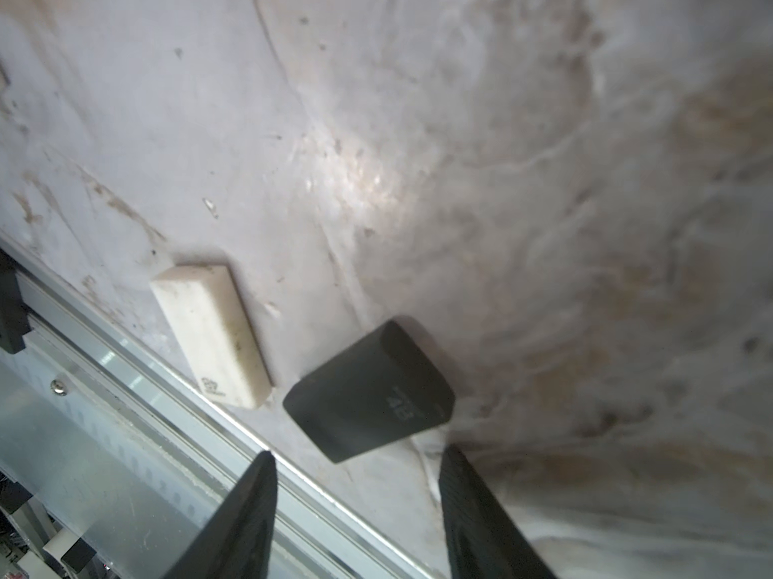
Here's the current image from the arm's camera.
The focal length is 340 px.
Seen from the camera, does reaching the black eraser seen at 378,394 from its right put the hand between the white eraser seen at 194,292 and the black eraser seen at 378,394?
no

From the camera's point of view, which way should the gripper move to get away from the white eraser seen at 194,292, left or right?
right

